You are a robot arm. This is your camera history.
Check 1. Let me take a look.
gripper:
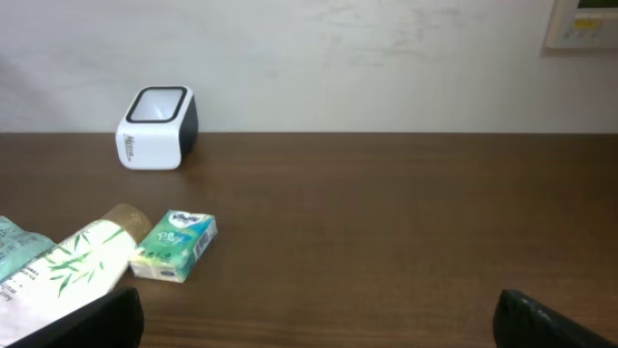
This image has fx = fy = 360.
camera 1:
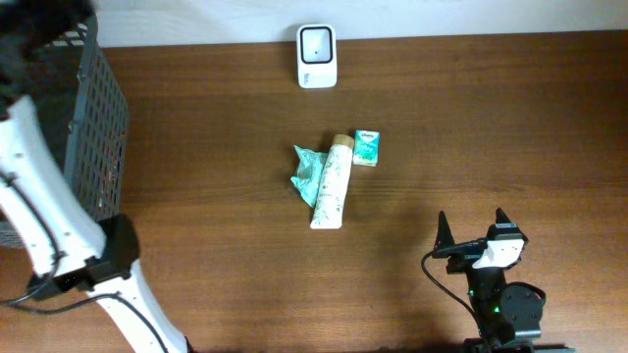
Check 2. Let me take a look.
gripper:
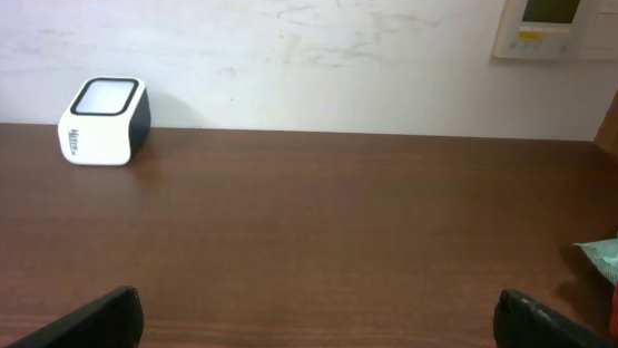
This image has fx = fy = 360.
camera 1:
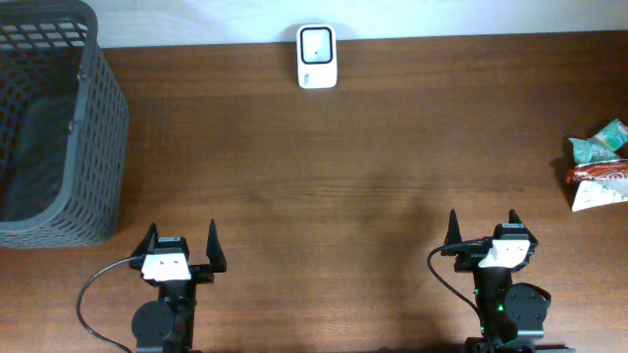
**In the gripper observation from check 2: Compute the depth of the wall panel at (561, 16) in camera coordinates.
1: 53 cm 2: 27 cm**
1

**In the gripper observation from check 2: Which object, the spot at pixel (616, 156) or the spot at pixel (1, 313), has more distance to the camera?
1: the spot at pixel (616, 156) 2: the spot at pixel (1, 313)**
1

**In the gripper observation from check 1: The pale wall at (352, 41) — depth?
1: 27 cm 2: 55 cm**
2

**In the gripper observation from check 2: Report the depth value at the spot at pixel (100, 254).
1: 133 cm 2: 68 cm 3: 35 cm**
3

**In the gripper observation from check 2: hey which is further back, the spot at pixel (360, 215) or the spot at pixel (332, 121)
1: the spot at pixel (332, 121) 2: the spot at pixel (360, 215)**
1

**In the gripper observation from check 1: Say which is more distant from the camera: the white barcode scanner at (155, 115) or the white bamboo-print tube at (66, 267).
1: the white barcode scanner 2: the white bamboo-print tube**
1

